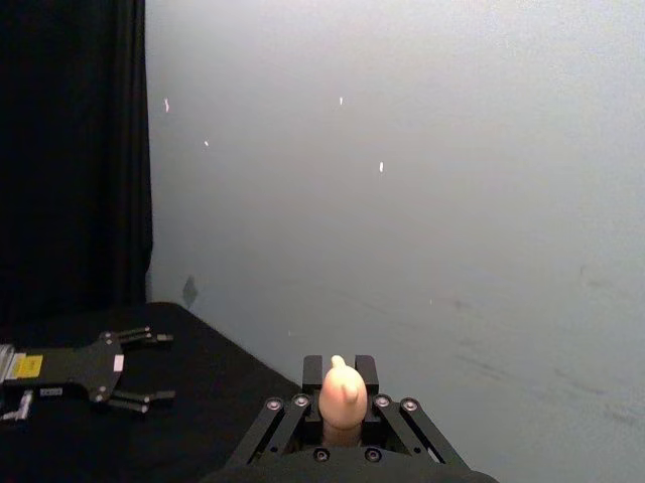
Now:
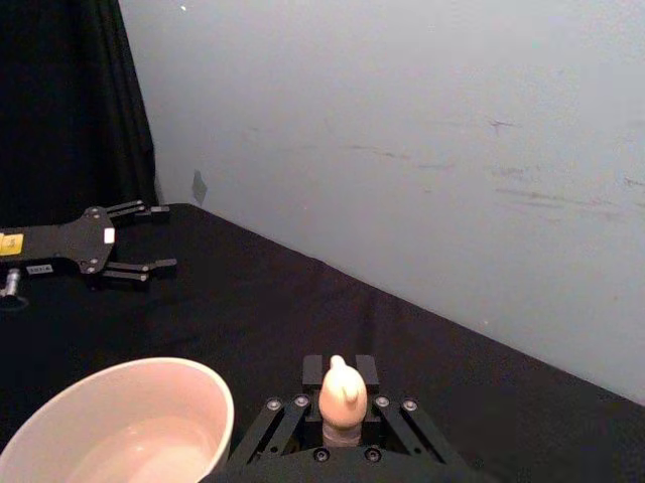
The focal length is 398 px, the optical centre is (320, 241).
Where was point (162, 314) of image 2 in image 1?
[143, 430]
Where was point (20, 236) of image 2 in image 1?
[40, 358]
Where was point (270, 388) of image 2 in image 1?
out of view
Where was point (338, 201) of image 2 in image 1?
[320, 335]
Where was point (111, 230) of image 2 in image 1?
[120, 358]
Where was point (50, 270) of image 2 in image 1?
[60, 393]
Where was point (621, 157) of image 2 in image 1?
[551, 351]
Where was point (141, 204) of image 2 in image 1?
[148, 331]
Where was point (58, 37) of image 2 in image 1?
[89, 146]
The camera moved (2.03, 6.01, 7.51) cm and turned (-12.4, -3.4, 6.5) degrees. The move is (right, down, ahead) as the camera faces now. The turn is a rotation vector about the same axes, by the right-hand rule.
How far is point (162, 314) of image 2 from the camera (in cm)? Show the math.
Same point in image 1: (143, 430)
Lens distortion: small
With the camera's turn undone = (143, 430) rotated by (12.4, 3.4, -6.5) degrees = (198, 345)
Parallax in x = 198 - 162 = 36 px
Pixels from centre = 198 - 320 = -122 px
Depth = (focal length · move right - pixels from centre · move ahead) / parallax = (398 · 2.03 - (-122) · 7.51) / 36 = (807.94 - (-916.22)) / 36 = 1724.16 / 36 = 47.9 cm
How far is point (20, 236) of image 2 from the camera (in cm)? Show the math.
Same point in image 1: (40, 358)
Lens distortion: small
With the camera's turn undone = (40, 358) rotated by (12.4, 3.4, -6.5) degrees = (94, 293)
Parallax in x = 94 - 20 = 74 px
Pixels from centre = 94 - 320 = -226 px
Depth = (focal length · move right - pixels from centre · move ahead) / parallax = (398 · 2.03 - (-226) · 7.51) / 74 = (807.94 - (-1697.26)) / 74 = 2505.2 / 74 = 33.9 cm
